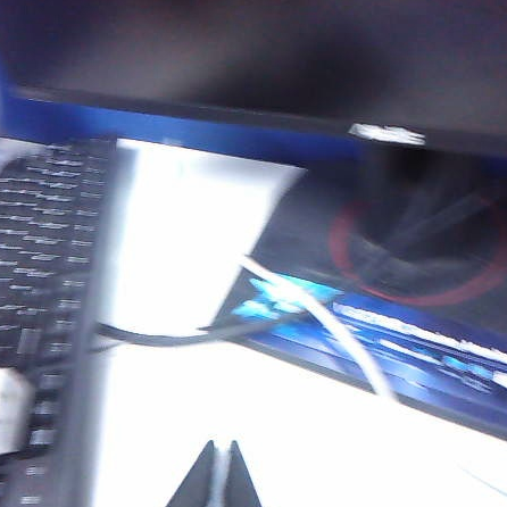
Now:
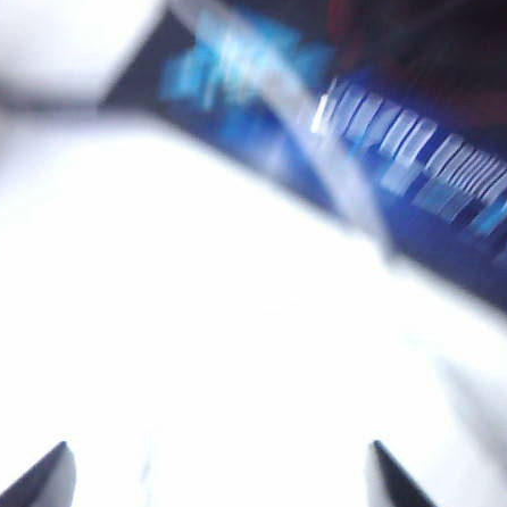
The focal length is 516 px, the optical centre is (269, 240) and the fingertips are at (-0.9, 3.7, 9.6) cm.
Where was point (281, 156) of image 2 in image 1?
[314, 352]
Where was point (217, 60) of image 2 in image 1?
[268, 298]
